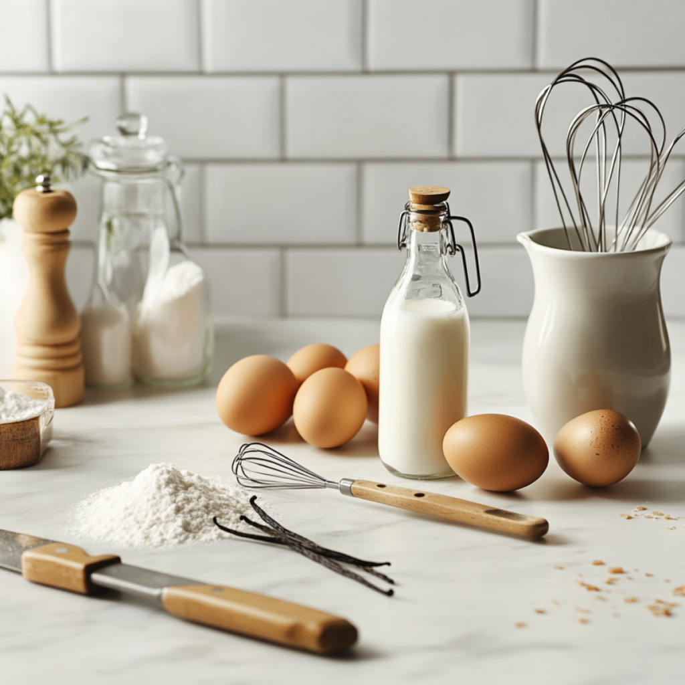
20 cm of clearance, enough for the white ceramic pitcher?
Yes
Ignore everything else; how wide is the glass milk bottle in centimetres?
5.4 cm
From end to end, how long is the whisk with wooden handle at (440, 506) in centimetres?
18.7 cm
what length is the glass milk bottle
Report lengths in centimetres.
17.8 cm
